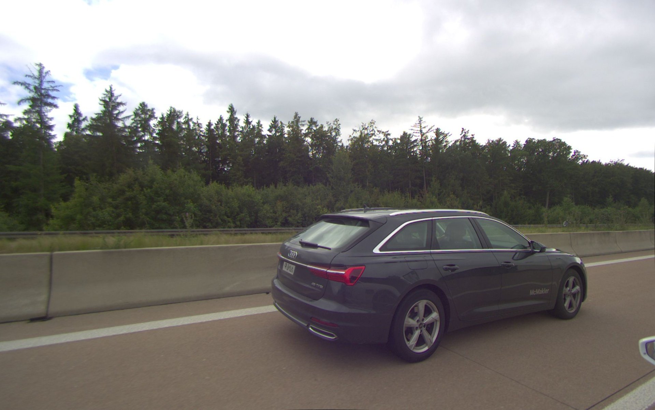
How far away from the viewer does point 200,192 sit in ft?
133

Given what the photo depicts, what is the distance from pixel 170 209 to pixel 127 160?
3958 centimetres

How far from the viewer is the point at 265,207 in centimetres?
4290

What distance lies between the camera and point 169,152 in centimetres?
7776

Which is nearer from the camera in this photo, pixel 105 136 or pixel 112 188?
pixel 112 188

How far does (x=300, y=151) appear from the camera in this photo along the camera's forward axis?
244ft

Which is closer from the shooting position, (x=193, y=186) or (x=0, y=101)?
(x=193, y=186)

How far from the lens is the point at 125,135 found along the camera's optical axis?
69.9 meters

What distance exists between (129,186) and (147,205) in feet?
9.86

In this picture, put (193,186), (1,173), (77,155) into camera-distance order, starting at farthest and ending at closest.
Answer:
1. (77,155)
2. (1,173)
3. (193,186)

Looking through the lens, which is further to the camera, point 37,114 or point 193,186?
point 37,114

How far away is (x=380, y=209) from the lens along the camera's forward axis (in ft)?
161

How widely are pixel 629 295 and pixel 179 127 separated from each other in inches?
3252

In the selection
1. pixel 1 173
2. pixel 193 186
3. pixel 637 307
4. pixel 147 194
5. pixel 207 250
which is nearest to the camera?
pixel 207 250

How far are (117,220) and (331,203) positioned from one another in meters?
26.3

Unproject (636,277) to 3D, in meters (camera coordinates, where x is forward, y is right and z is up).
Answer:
(7.71, 7.03, -1.54)

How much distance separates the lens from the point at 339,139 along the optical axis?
79.9m

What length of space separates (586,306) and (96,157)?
3563 inches

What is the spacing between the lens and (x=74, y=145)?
72680 mm

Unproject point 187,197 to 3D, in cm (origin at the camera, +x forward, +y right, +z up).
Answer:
(3959, -1676, 110)

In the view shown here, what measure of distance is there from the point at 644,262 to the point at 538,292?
21.7 feet

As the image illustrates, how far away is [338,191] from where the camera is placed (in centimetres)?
5318

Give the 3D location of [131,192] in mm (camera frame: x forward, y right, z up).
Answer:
(35198, -20815, 1471)
